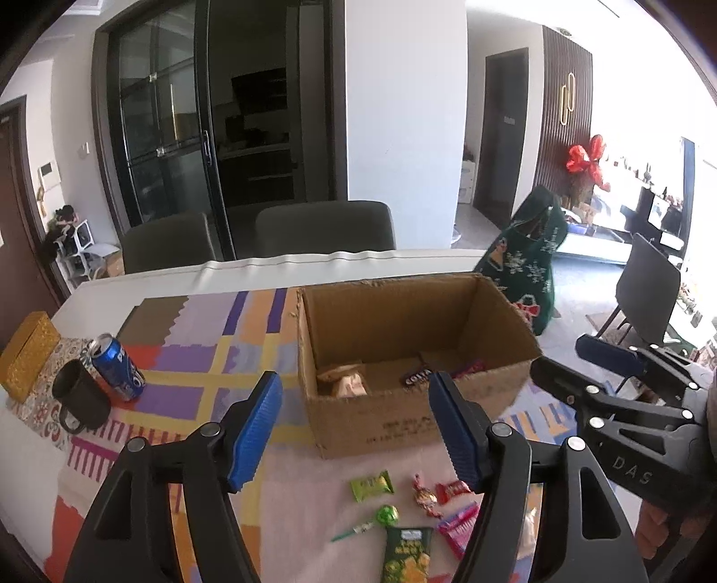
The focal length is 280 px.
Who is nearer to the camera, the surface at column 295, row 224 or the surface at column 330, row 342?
The surface at column 330, row 342
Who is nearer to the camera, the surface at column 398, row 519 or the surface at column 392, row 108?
The surface at column 398, row 519
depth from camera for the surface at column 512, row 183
253.0 cm
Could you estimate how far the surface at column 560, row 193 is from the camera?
194.8 cm
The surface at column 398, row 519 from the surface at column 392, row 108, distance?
141.5 cm
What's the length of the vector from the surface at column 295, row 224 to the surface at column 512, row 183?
291.5 cm
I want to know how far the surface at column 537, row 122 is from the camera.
163.4 cm
